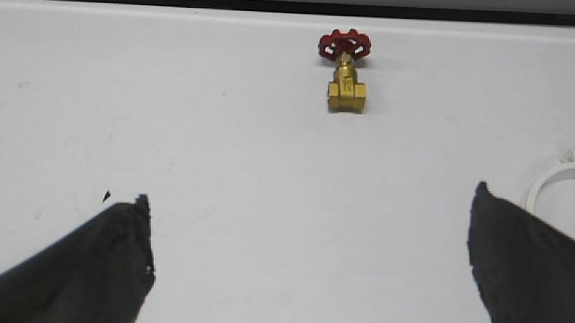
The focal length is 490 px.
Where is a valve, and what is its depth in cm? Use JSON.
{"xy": [341, 47], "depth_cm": 47.2}
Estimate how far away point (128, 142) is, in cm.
42.9
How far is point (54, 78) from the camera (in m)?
0.464
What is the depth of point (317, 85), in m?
0.481
